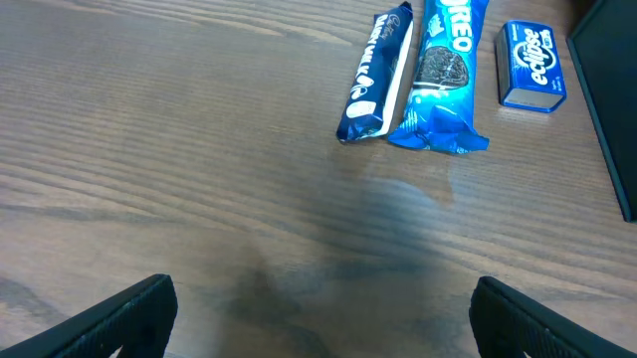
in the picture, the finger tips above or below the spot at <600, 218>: Below.
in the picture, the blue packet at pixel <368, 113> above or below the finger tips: Above.
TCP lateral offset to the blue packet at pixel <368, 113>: Right by 3 centimetres.
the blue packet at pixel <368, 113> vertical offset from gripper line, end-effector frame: Up by 2 centimetres.
